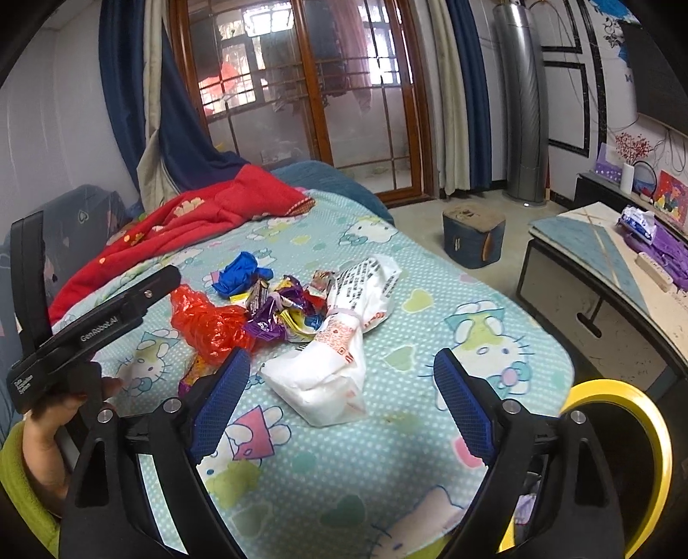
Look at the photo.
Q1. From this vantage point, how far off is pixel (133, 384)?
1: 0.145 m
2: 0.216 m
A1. 2

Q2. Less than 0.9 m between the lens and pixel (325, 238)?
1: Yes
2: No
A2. 1

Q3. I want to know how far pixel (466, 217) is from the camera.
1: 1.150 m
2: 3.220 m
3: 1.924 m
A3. 1

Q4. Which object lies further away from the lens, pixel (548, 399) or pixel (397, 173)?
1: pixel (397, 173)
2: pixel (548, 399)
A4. 1

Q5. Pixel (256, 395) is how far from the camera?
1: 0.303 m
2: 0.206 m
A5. 2

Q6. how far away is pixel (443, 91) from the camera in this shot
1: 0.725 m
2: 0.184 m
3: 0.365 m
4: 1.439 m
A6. 4

